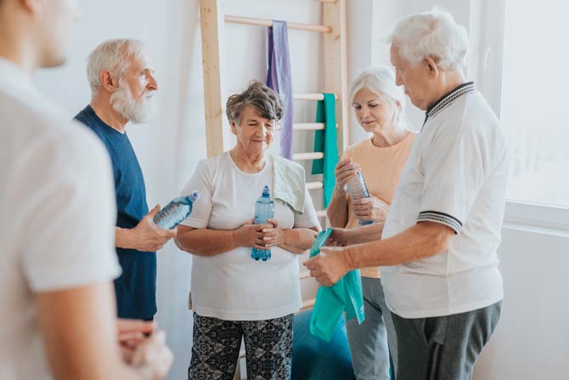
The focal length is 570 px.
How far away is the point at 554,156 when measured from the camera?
2.76 meters

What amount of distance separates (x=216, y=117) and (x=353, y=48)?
1.06 m

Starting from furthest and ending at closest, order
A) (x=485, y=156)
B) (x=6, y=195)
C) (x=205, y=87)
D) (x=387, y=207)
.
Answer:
(x=205, y=87) → (x=387, y=207) → (x=485, y=156) → (x=6, y=195)

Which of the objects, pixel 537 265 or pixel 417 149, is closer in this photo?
pixel 417 149

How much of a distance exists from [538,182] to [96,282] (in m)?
2.59

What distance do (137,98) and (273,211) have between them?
62 centimetres

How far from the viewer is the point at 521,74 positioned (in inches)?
114

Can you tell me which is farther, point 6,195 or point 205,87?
point 205,87

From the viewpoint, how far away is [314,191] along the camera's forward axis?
315 cm

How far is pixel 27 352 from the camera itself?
75cm

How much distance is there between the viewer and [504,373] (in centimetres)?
277

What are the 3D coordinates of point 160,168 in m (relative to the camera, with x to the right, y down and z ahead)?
(-0.55, -0.09, 2.53)

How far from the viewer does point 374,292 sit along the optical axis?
2.15m

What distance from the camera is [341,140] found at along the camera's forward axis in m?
3.11

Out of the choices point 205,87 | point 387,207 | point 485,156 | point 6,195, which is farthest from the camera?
point 205,87

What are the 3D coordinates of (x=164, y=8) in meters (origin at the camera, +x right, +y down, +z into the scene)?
(-0.52, -0.79, 2.48)

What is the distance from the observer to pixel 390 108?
86.0 inches

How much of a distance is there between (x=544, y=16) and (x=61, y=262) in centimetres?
277

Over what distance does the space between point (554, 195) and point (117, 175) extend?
6.72 ft

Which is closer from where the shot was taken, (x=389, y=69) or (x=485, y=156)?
(x=485, y=156)

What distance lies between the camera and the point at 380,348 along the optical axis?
227 cm

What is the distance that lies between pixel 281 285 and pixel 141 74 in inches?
35.1

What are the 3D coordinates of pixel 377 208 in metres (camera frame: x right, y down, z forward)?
(0.34, 0.07, 2.06)
